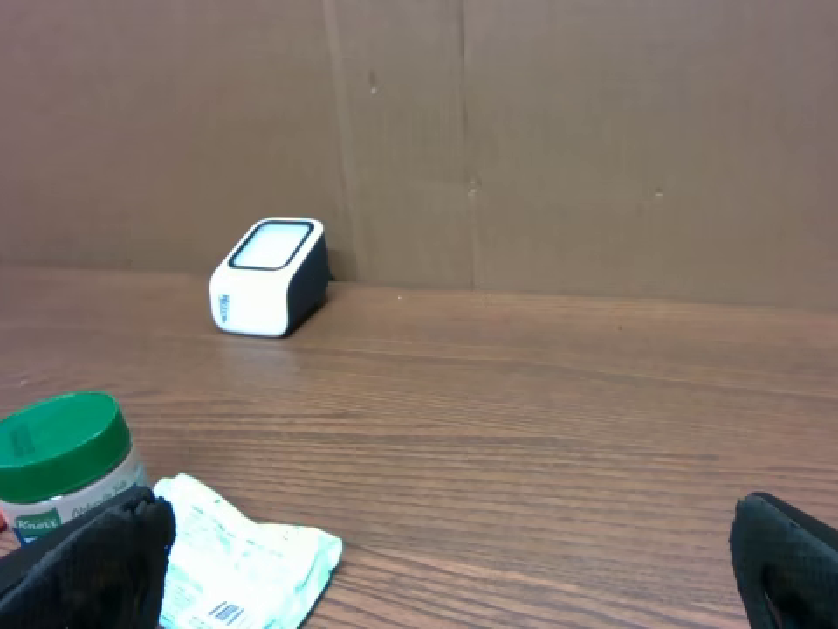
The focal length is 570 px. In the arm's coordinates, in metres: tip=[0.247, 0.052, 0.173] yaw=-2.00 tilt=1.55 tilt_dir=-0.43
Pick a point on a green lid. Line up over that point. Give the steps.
Green lid: pixel (58, 444)
Where the gripper would land: below the picture
Gap right in the picture: about -0.212 m
Gap up in the picture: about 0.156 m
Picture right, in the arm's axes = (cos(yaw), sin(yaw)) = (cos(-2.00), sin(-2.00)) = (-0.416, -0.909)
Picture up, in the arm's axes = (-sin(yaw), cos(yaw)) = (0.909, -0.416)
Move = gap right * picture right + gap up * picture up = -0.212 * (-0.416, -0.909) + 0.156 * (0.909, -0.416) = (0.230, 0.128) m
Goal = tip + move = (0.247, 0.052) + (0.230, 0.128) = (0.477, 0.180) m
Distance to move = sqrt(0.230^2 + 0.128^2) = 0.263 m
Lined up already (within 0.02 m)? 0.263 >= 0.02, so no
